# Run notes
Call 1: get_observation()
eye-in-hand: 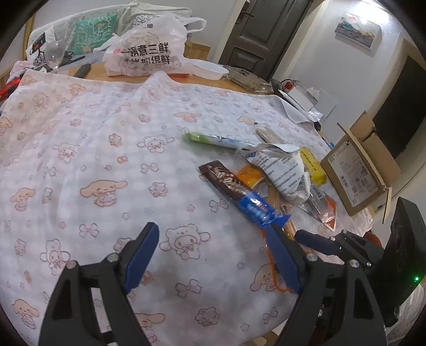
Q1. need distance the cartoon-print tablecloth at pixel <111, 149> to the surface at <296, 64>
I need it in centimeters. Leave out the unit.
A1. 247.8

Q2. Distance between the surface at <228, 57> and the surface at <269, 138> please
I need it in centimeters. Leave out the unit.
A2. 197.8

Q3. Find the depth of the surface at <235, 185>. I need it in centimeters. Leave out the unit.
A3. 17.9

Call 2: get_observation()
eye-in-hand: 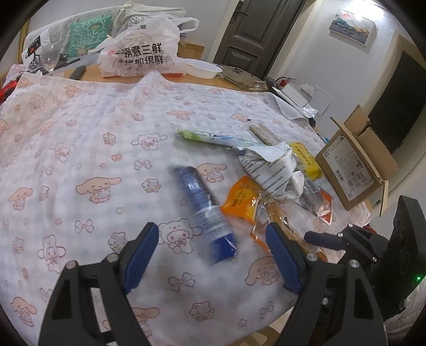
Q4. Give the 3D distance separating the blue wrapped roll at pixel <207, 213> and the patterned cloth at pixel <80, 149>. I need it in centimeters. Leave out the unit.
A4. 16.8

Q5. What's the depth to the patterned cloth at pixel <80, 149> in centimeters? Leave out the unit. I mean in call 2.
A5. 14.6

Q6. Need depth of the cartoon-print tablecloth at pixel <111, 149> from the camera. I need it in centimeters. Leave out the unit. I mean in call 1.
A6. 16.8

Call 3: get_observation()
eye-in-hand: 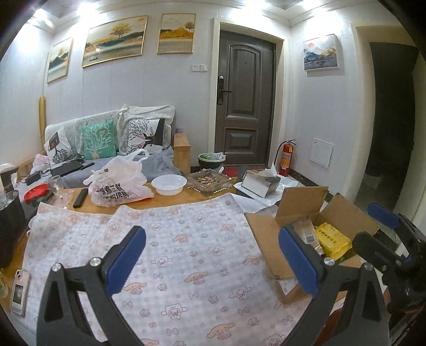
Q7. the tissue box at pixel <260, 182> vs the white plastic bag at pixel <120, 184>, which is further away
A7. tissue box

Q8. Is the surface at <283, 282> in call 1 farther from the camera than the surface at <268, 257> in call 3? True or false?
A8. False.

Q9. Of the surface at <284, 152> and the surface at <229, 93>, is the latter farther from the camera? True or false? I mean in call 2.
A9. True.

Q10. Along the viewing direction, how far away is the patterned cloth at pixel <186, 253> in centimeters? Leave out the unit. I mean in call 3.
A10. 36.6

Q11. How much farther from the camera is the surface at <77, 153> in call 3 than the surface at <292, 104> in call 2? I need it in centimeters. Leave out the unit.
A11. 89.7

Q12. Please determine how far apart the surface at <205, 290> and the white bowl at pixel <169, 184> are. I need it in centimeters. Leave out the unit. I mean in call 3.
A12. 44.4

